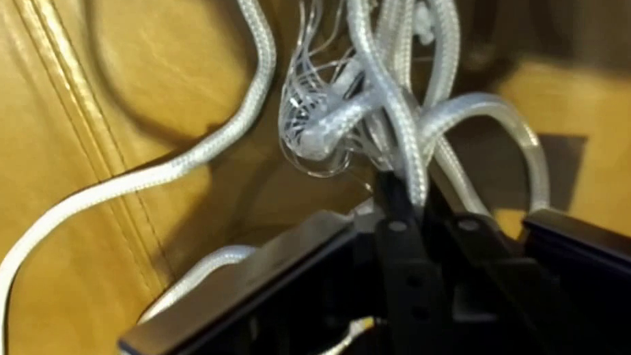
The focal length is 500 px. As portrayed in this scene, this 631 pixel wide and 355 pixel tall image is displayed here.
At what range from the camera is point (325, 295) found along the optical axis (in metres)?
0.12

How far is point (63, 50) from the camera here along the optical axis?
166 mm

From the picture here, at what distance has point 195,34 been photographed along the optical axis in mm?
166

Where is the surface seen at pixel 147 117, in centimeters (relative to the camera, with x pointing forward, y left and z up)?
(17.7, 5.9, 2.1)

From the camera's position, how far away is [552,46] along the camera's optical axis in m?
0.17

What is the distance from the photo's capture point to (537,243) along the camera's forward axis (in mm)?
124

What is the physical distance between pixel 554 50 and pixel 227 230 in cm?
13.6

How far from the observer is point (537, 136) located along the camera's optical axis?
181 mm

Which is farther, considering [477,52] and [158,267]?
[158,267]

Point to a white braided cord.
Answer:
[396, 107]

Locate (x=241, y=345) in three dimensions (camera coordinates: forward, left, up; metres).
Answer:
(0.096, 0.014, -0.032)

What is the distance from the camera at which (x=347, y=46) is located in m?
0.17

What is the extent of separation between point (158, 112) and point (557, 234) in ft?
0.43

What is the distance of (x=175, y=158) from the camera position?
18.2 centimetres

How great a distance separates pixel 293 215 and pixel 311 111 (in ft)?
0.15

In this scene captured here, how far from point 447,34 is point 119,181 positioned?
124mm

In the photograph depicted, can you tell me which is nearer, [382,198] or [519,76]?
[382,198]
